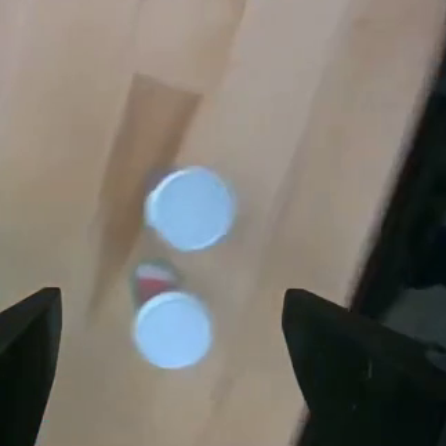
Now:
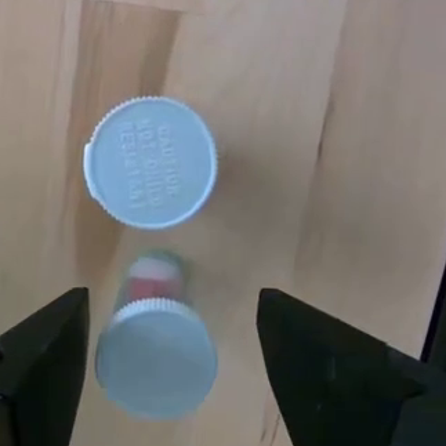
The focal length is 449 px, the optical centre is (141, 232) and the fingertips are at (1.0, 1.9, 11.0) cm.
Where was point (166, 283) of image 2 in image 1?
[166, 283]
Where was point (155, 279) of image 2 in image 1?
[158, 279]
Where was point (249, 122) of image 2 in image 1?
[234, 172]
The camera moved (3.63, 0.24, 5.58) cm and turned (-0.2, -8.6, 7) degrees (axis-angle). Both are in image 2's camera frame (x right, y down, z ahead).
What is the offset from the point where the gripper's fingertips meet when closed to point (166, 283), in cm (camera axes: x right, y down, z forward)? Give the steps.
Same point in image 1: (166, 283)
Lens distortion: small
Without the rotation = (166, 283) rotated by (0.2, 8.6, -7) degrees = (241, 275)
Disparity in x = 241 - 166 = 75 px
Pixels from centre = 241 - 141 = 100 px
Depth = (focal length * move right - pixels from centre * move ahead) / disparity = (449 * 3.63 - 100 * 5.58) / 75 = (1629.87 - 558) / 75 = 1071.87 / 75 = 14.3 cm
Right of the camera = (x - centre x) * depth / focal length = (166 - 141) * 14.3 / 449 = 0.8 cm
Down from the camera = (y - centre y) * depth / focal length = (283 - 232) * 14.3 / 449 = 1.6 cm
From the fingertips = (right, down, depth) - fingertips = (0.8, 1.6, 14.3) - (1.0, 1.9, 11.0) = (-0.2, -0.3, 3.3) cm
Between the fingers? no
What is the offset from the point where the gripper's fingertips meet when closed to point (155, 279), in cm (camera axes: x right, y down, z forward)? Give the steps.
Same point in image 1: (158, 279)
Lens distortion: small
Without the rotation = (158, 279) rotated by (0.2, 8.6, -7) degrees = (232, 272)
Disparity in x = 232 - 155 = 77 px
Pixels from centre = 232 - 141 = 91 px
Depth = (focal length * move right - pixels from centre * move ahead) / disparity = (449 * 3.63 - 91 * 5.58) / 77 = (1629.87 - 507.78) / 77 = 1122.09 / 77 = 14.6 cm
Right of the camera = (x - centre x) * depth / focal length = (155 - 141) * 14.6 / 449 = 0.5 cm
Down from the camera = (y - centre y) * depth / focal length = (279 - 232) * 14.6 / 449 = 1.5 cm
From the fingertips = (right, down, depth) - fingertips = (0.5, 1.5, 14.6) - (1.0, 1.9, 11.0) = (-0.5, -0.4, 3.6) cm
Between the fingers? no
